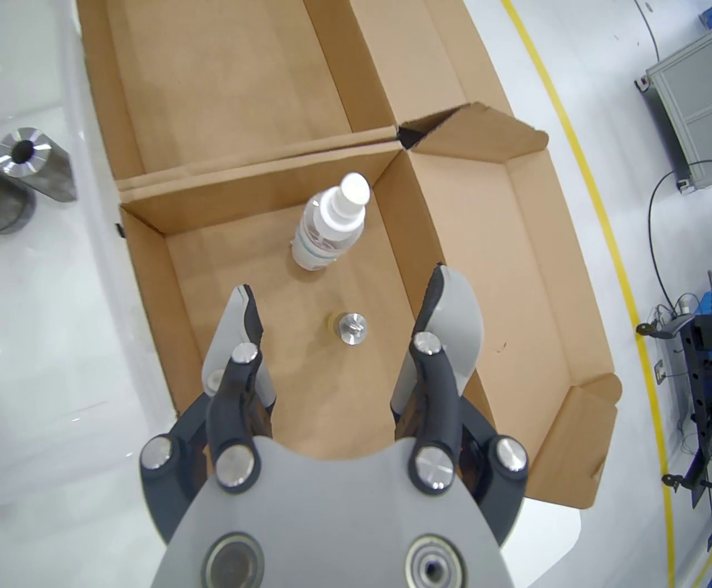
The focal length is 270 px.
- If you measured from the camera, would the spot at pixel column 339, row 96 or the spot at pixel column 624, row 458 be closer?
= spot at pixel column 339, row 96
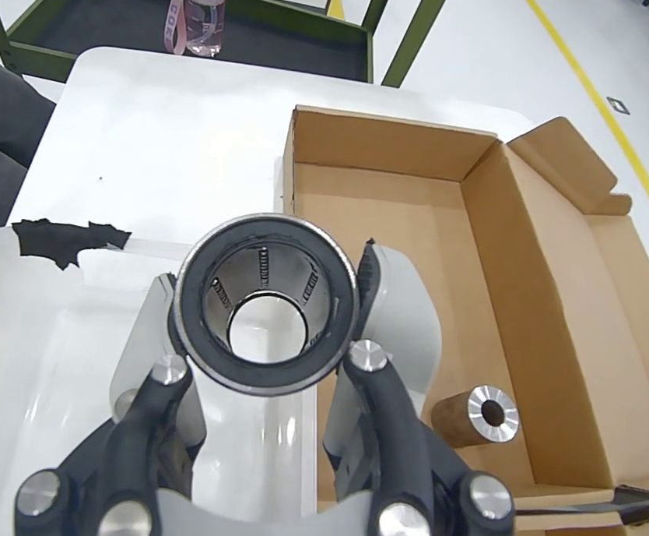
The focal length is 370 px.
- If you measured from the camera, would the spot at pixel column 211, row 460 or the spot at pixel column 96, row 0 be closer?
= spot at pixel column 211, row 460
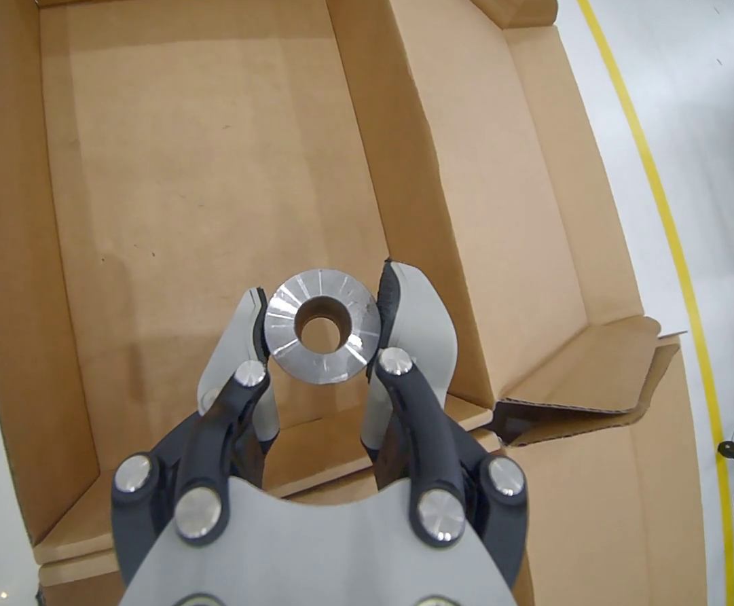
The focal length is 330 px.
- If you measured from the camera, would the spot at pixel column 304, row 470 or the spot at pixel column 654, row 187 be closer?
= spot at pixel column 304, row 470
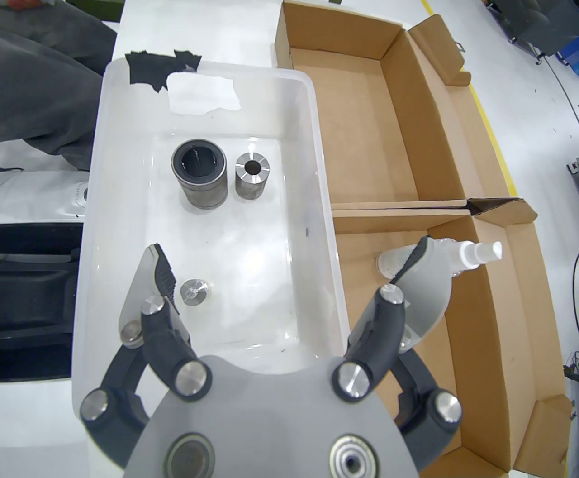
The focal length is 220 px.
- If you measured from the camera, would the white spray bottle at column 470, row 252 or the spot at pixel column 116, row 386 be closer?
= spot at pixel column 116, row 386
